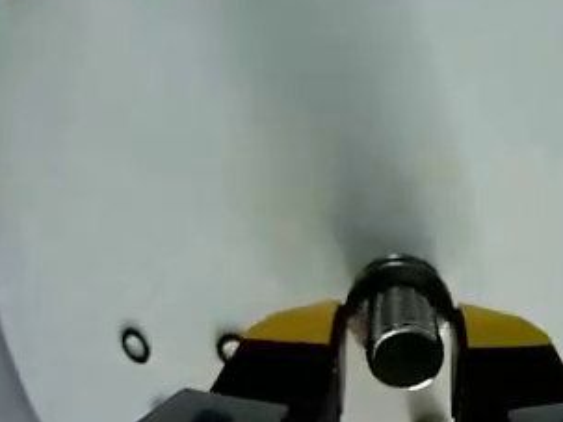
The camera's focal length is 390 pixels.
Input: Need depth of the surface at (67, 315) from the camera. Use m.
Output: 0.196 meters
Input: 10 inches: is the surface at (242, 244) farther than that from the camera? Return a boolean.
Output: false
